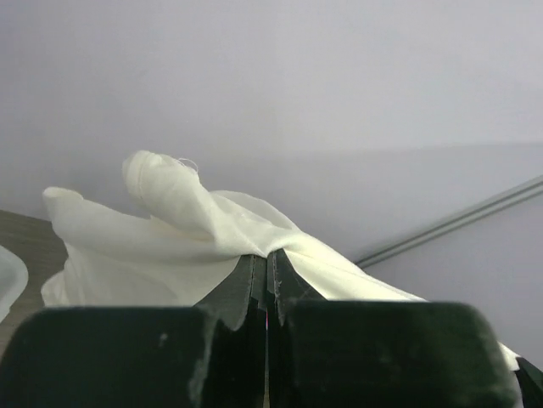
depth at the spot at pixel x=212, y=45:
37.1 centimetres
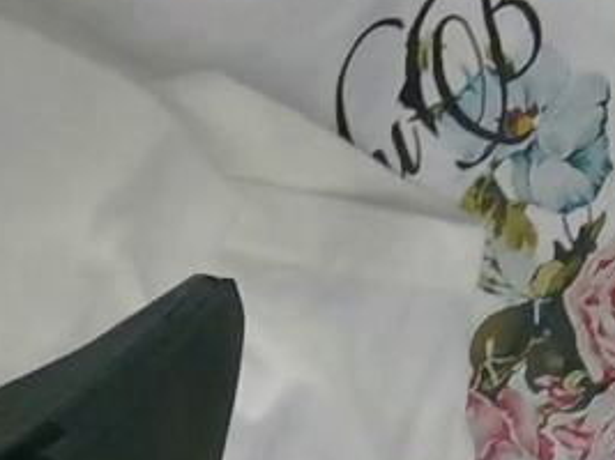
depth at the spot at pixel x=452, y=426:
28.7 centimetres
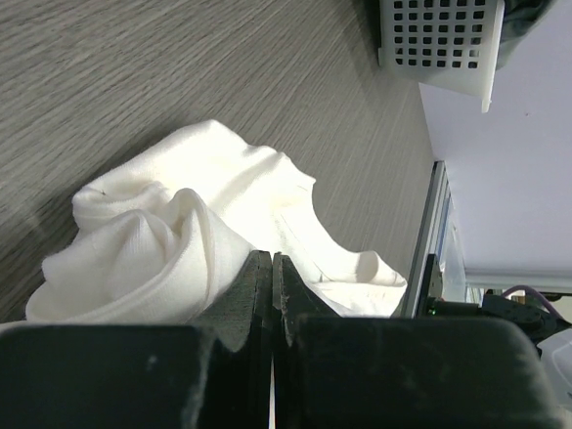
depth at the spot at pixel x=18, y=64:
11.1 centimetres
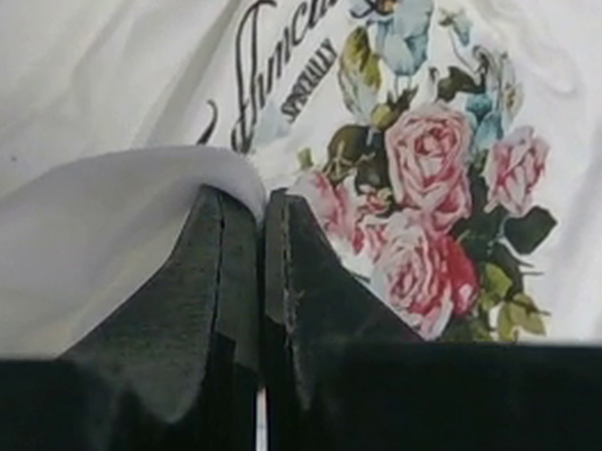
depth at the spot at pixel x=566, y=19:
51.1 centimetres
